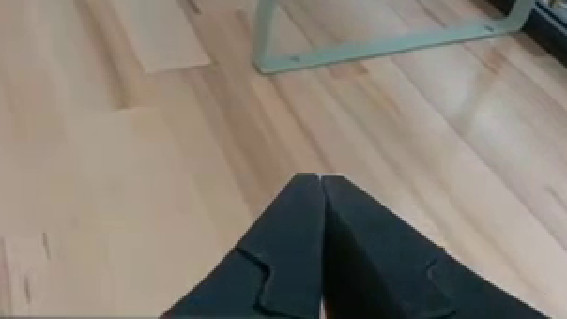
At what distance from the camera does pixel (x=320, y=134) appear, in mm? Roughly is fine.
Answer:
340 millimeters
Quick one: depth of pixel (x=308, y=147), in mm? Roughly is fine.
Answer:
332 millimeters
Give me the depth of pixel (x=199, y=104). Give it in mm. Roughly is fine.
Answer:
338 millimeters
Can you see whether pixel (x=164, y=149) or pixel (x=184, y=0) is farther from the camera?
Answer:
pixel (x=184, y=0)
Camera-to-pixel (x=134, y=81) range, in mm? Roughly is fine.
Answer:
339 millimeters
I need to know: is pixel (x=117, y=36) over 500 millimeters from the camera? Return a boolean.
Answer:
false
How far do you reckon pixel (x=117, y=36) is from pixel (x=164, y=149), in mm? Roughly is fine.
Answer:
97 millimeters
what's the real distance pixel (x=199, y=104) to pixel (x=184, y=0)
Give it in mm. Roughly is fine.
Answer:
103 millimeters
